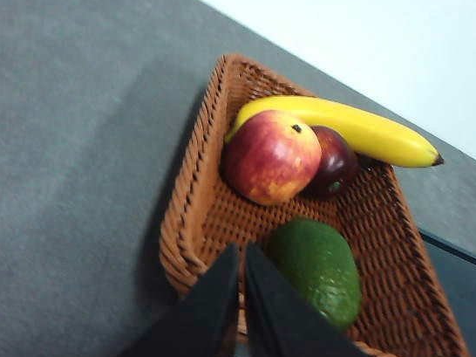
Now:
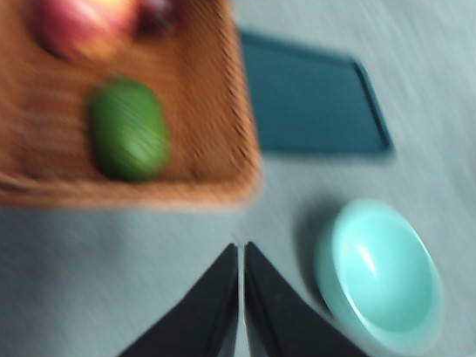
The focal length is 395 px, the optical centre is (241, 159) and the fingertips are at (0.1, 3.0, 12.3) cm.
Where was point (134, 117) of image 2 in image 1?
[330, 253]
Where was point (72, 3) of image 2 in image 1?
[276, 140]
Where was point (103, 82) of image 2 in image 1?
[271, 225]
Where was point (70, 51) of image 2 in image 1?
[256, 186]
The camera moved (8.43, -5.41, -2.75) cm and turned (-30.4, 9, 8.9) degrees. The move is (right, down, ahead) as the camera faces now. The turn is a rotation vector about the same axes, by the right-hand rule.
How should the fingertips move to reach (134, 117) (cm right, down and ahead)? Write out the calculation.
In image 1: (330, 253)
Lens distortion: small
Corrected for the turn = (330, 253) rotated by (30.4, -9, -8.9) degrees = (263, 29)
Disparity in x = 263 - 134 = 129 px
Pixels from centre = 263 - 241 = 22 px
Depth = (focal length · move right - pixels from centre · move ahead) / disparity = (395 · 8.43 - 22 · (-2.75)) / 129 = (3329.85 - (-60.5)) / 129 = 3390.35 / 129 = 26.3 cm
Right of the camera = (x - centre x) · depth / focal length = (134 - 241) · 26.3 / 395 = -7.1 cm
Down from the camera = (y - centre y) · depth / focal length = (117 - 159) · 26.3 / 395 = -2.8 cm
Offset = (right, down, depth) - fingertips = (-7.1, -2.8, 26.3) - (0.1, 3.0, 12.3) = (-7.2, -5.8, 14.0) cm
Between the fingers? no
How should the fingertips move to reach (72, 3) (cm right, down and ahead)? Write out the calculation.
In image 1: (276, 140)
Lens distortion: small
Corrected for the turn = (276, 140) rotated by (30.4, -9, -8.9) degrees = (190, -100)
Disparity in x = 190 - 72 = 118 px
Pixels from centre = 190 - 241 = -51 px
Depth = (focal length · move right - pixels from centre · move ahead) / disparity = (395 · 8.43 - (-51) · (-2.75)) / 118 = (3329.85 - 140.25) / 118 = 3189.6 / 118 = 27.0 cm
Right of the camera ≈ -11.5 cm
Down from the camera ≈ -10.5 cm
Offset = (right, down, depth) - fingertips = (-11.5, -10.5, 27.0) - (0.1, 3.0, 12.3) = (-11.6, -13.5, 14.7) cm
Between the fingers? no
